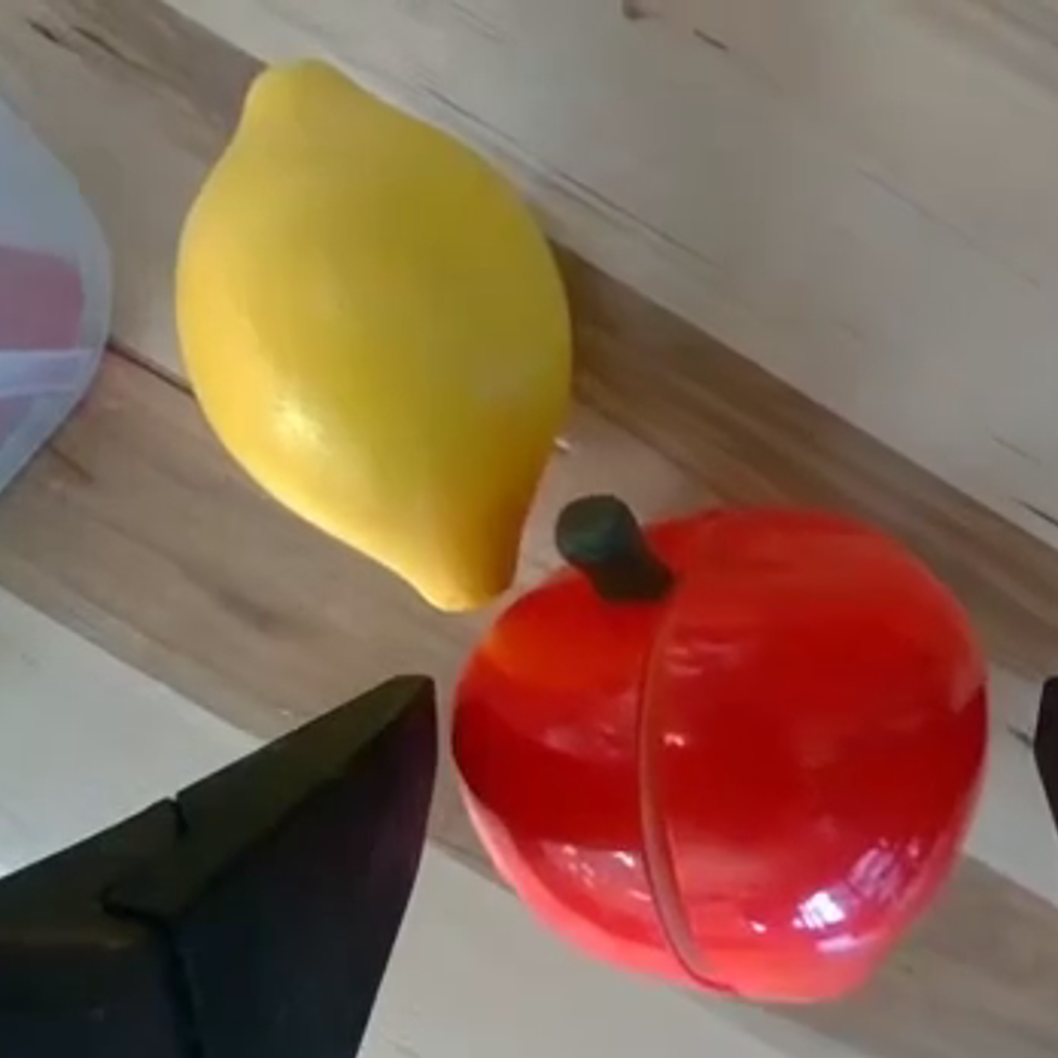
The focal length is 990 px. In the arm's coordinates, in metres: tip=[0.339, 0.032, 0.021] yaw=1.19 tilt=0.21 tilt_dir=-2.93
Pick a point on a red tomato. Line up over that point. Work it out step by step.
Red tomato: pixel (719, 731)
Spot straight below the gripper: (761, 728)
Error right in the image: about -0.004 m
Error up in the image: about 0.006 m
Image right, in the arm's axes = (cos(yaw), sin(yaw)) = (cos(1.19), sin(1.19)) = (0.372, 0.928)
Image up, in the arm's axes = (-sin(yaw), cos(yaw)) = (-0.928, 0.372)
Move = error right * image right + error up * image up = -0.004 * (0.372, 0.928) + 0.006 * (-0.928, 0.372) = (-0.007, -0.001) m
Goal = tip + move = (0.339, 0.032) + (-0.007, -0.001) = (0.332, 0.031) m
Distance to move = sqrt((-0.007)^2 + (-0.001)^2) = 0.007 m
Already lined up (within 0.02 m)? 0.007 < 0.02, so yes
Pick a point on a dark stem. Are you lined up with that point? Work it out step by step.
Dark stem: pixel (597, 533)
Spot straight below the gripper: (761, 728)
Error right in the image: about -0.017 m
Error up in the image: about 0.023 m
Image right, in the arm's axes = (cos(yaw), sin(yaw)) = (cos(1.19), sin(1.19)) = (0.372, 0.928)
Image up, in the arm's axes = (-sin(yaw), cos(yaw)) = (-0.928, 0.372)
Move = error right * image right + error up * image up = -0.017 * (0.372, 0.928) + 0.023 * (-0.928, 0.372) = (-0.028, -0.007) m
Goal = tip + move = (0.339, 0.032) + (-0.028, -0.007) = (0.311, 0.025) m
Distance to move = sqrt((-0.028)^2 + (-0.007)^2) = 0.029 m
Lined up (within 0.02 m)? 0.029 >= 0.02, so no
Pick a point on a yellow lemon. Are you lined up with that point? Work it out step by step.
Yellow lemon: pixel (369, 278)
Spot straight below the gripper: (761, 728)
Error right in the image: about -0.040 m
Error up in the image: about 0.049 m
Image right, in the arm's axes = (cos(yaw), sin(yaw)) = (cos(1.19), sin(1.19)) = (0.372, 0.928)
Image up, in the arm's axes = (-sin(yaw), cos(yaw)) = (-0.928, 0.372)
Move = error right * image right + error up * image up = -0.040 * (0.372, 0.928) + 0.049 * (-0.928, 0.372) = (-0.060, -0.019) m
Goal = tip + move = (0.339, 0.032) + (-0.060, -0.019) = (0.279, 0.013) m
Distance to move = sqrt((-0.060)^2 + (-0.019)^2) = 0.063 m
Lined up (within 0.02 m)? 0.063 >= 0.02, so no
